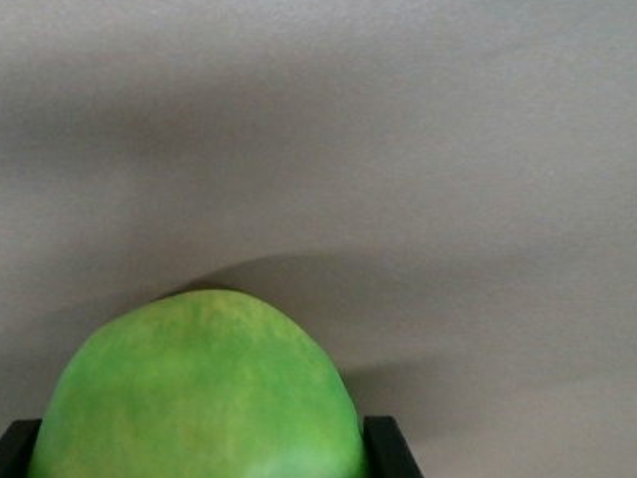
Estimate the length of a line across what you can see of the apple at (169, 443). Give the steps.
Real size ≈ 6.7 cm
Opposite edges: (36, 443), (361, 443)
Size in the image = 361 - 36 = 325 px
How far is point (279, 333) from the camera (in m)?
0.141
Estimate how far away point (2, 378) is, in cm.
17.6
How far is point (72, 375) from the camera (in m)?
0.137
